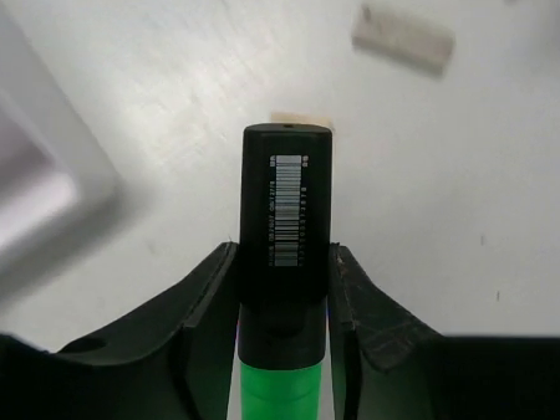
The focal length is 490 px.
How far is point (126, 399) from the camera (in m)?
0.049
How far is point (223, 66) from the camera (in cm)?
26.6
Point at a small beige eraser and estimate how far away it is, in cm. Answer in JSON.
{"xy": [387, 31], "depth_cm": 27.4}
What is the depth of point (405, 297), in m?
0.282
